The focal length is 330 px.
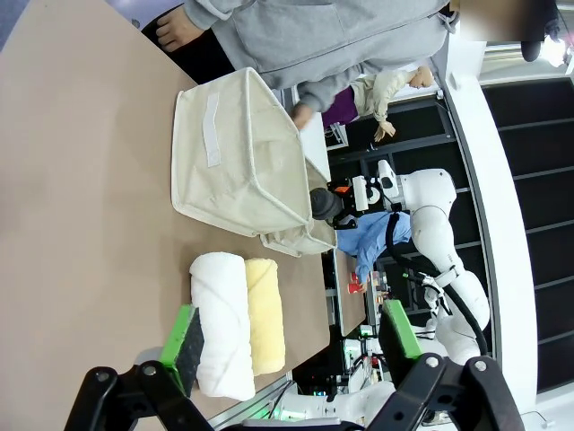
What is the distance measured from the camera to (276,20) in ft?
1.98

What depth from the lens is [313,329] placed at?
1.01 meters

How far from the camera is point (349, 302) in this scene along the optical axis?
222.6 cm

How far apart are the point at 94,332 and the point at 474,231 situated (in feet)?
13.88

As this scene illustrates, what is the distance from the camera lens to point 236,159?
0.44 metres

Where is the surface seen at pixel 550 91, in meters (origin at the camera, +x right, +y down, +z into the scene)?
(3.705, -1.816, 3.223)

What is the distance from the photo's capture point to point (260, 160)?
70.3 cm

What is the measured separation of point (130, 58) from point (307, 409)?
105.2 centimetres

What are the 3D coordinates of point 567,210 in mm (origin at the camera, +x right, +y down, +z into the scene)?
(3458, -122, 2939)

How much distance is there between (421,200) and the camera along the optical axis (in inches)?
28.13

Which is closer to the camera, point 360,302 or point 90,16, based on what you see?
point 90,16

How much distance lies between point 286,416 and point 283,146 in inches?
32.70

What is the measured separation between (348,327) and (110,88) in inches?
80.70

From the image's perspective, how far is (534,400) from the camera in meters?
2.53

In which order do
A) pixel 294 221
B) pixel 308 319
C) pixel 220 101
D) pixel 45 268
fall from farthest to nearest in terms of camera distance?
pixel 308 319 → pixel 294 221 → pixel 220 101 → pixel 45 268

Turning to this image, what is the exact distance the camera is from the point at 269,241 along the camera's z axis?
29.84 inches

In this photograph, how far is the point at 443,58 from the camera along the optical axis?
11.311ft

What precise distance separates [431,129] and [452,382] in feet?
15.07

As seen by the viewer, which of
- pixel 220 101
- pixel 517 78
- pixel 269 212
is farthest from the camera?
pixel 517 78

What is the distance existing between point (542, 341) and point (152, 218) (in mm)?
4160

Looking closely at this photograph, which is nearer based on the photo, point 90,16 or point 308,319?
point 90,16

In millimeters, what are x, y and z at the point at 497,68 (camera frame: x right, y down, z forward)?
(2914, -2098, 3491)

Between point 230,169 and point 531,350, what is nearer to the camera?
point 230,169
